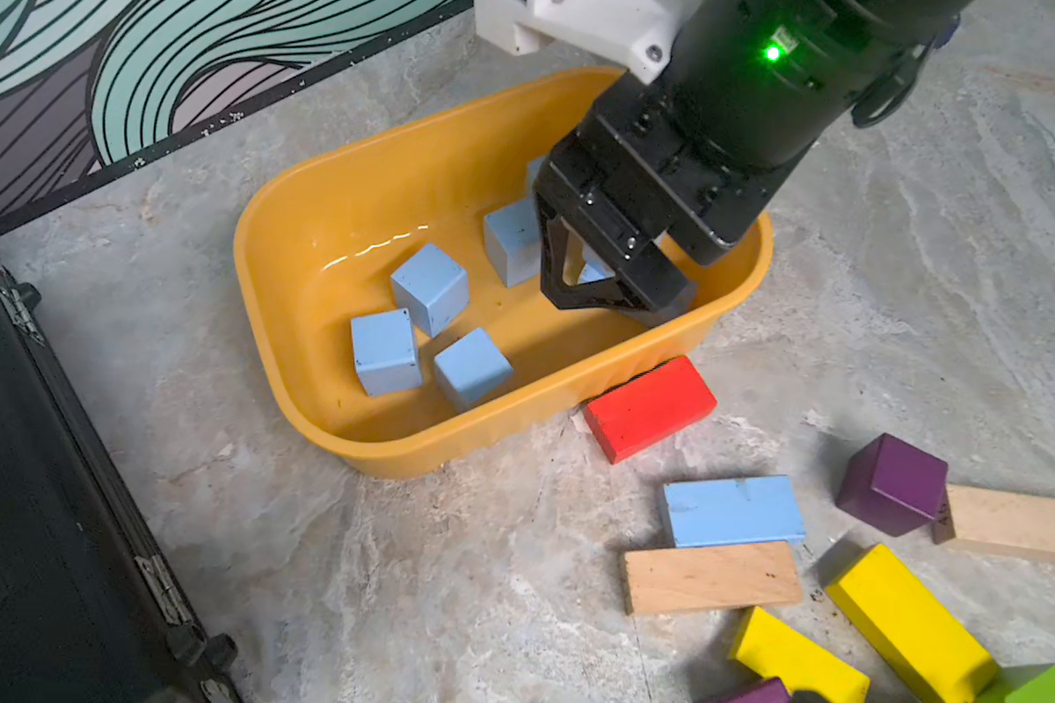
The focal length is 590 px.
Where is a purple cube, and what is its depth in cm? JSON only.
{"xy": [894, 477], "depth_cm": 26.5}
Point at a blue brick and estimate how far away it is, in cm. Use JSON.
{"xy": [724, 510], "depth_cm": 27.6}
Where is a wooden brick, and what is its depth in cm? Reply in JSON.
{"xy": [724, 576], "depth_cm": 26.4}
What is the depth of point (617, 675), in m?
0.261
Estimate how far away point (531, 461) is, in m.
0.306
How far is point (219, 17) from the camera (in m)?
0.411
